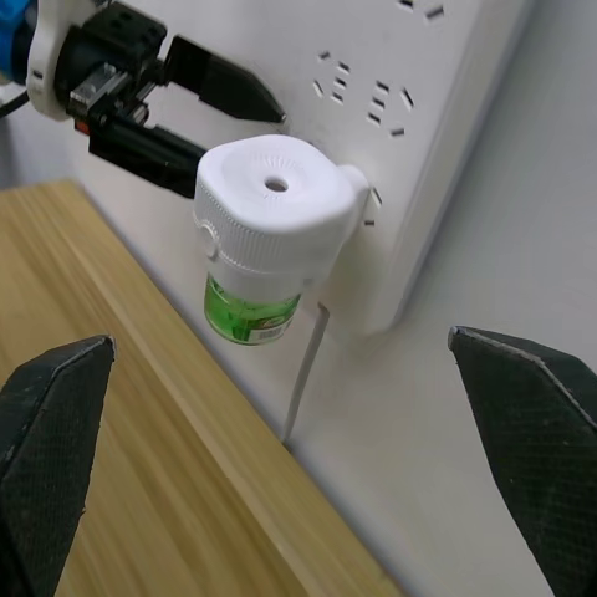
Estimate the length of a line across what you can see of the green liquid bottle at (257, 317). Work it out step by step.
True size ≈ 3.9 cm
Opposite edges: (205, 306), (289, 324)
Size in pixels = √((289 − 205)² + (324 − 306)²) = 86 px
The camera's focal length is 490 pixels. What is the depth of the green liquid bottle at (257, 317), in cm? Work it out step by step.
Depth = focal length × true size / size in pixels = 490 × 3.9 / 86 = 22.2 cm
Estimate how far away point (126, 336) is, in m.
0.455
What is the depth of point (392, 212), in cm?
20.4
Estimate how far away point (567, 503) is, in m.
0.068
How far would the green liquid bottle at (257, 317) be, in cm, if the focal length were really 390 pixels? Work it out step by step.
Depth = focal length × true size / size in pixels = 390 × 3.9 / 86 = 17.7 cm
